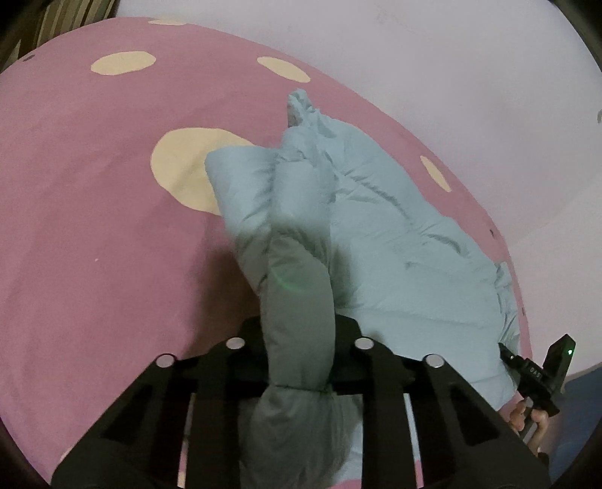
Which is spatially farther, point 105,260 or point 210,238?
point 210,238

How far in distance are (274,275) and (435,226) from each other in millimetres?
249

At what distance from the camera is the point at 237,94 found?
23.8 centimetres

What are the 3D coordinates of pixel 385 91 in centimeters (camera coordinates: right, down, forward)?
(21.5, -39.7, 47.9)

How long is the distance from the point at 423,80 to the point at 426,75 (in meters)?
0.017

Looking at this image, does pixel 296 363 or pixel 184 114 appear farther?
pixel 184 114

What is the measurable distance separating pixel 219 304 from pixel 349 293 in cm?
8.9

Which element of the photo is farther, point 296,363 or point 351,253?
point 351,253

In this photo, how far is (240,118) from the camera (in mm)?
217

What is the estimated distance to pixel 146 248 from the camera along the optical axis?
0.389 feet

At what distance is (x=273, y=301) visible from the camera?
3.33 inches

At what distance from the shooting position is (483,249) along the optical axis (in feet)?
1.418

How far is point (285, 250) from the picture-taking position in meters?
0.099

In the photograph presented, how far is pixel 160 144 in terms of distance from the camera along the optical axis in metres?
0.155

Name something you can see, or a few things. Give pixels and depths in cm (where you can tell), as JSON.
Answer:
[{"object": "pink bedsheet", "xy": [94, 226]}, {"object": "pink spotted bedspread", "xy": [94, 188]}, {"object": "pale blue puffer jacket", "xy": [376, 233], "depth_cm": 20.5}]

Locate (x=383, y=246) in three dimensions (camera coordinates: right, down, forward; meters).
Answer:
(0.073, 0.001, 0.202)

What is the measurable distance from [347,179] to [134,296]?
0.661ft

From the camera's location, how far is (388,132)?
422 mm
